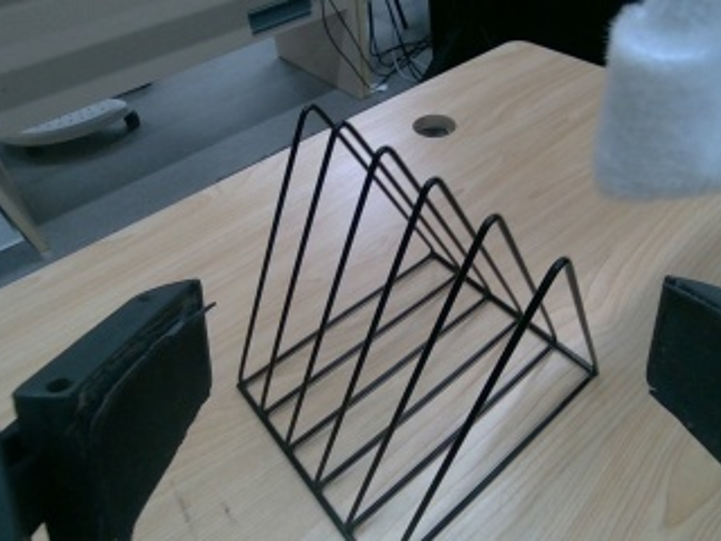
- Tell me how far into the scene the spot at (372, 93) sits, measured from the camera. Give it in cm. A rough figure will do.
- Approx. 182 centimeters
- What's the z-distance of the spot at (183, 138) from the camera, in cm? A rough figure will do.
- Approx. 171 centimeters
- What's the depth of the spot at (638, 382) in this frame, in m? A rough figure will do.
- Approx. 0.32 meters
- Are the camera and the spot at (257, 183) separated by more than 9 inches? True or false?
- True
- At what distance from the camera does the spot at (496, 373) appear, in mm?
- Approx. 183 millimeters
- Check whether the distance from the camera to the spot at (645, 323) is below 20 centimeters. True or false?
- False
